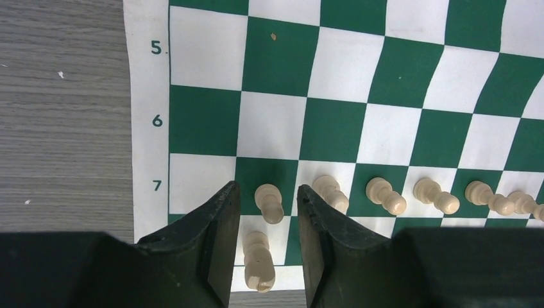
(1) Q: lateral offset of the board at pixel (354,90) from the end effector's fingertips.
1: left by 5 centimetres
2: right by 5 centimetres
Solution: 2: right by 5 centimetres
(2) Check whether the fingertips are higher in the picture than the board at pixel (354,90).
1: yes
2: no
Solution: 2: no
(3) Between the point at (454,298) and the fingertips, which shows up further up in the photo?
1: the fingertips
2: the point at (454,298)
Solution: 1: the fingertips
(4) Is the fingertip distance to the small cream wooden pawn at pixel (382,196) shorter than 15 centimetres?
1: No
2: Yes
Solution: 2: Yes
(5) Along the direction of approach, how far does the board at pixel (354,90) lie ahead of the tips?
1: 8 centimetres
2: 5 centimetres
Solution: 2: 5 centimetres
